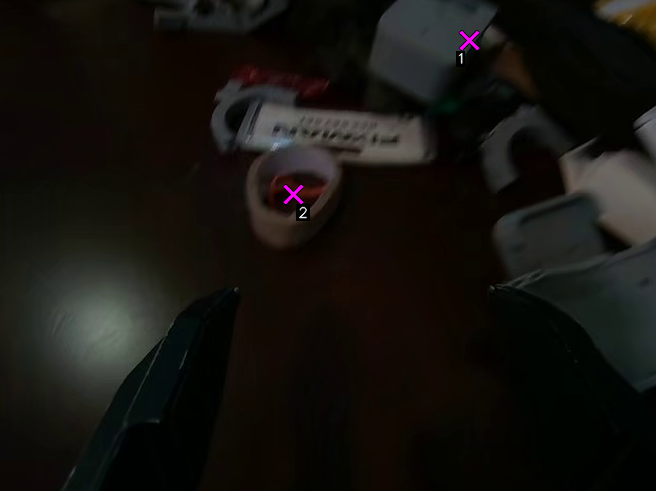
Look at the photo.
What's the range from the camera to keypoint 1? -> Roughly 0.212 metres from the viewpoint.
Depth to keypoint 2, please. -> Its depth is about 0.209 metres.
